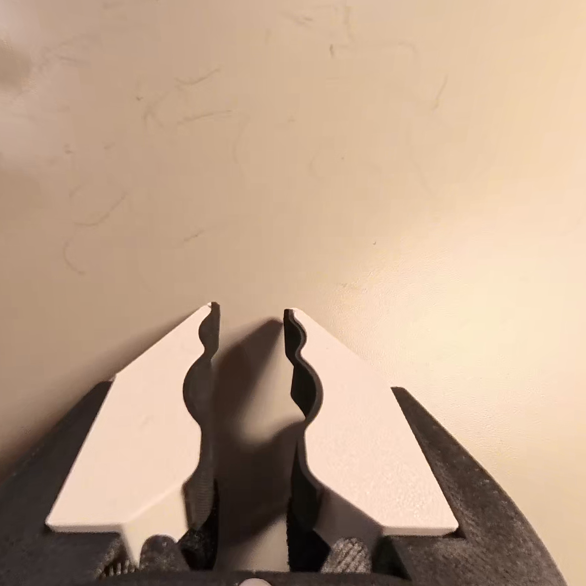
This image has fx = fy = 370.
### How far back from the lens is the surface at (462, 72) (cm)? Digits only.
24.0

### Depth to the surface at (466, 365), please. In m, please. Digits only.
0.170

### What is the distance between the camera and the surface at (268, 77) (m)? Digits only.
0.207

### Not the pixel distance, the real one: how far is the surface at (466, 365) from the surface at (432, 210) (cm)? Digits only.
7.8

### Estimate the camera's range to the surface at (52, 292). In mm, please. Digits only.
140

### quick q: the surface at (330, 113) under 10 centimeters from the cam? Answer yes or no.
No.

